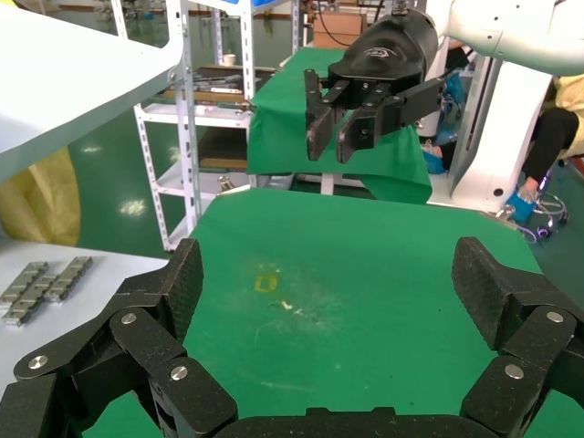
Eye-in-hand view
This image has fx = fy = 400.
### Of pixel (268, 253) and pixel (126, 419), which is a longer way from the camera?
pixel (268, 253)

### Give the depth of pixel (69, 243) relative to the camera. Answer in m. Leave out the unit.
0.892

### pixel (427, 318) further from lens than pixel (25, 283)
no

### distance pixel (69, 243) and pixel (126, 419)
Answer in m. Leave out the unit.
0.597

